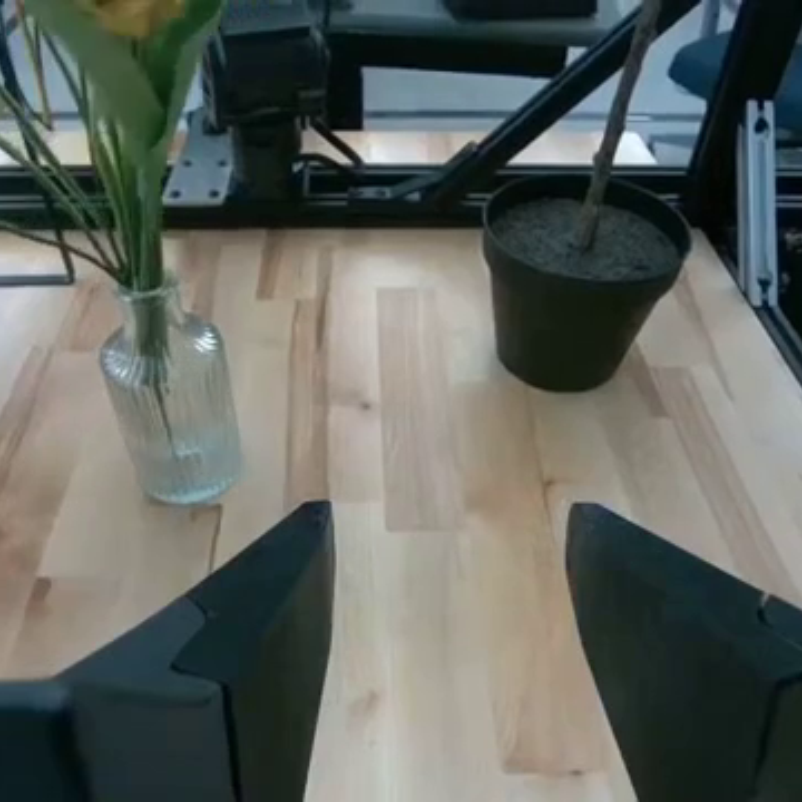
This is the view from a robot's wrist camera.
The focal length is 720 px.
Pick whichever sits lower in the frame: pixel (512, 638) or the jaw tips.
pixel (512, 638)
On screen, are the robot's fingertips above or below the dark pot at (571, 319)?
below
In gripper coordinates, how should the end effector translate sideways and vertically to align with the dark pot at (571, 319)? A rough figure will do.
right by 9 cm and down by 4 cm
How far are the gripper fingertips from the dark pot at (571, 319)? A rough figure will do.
33 cm
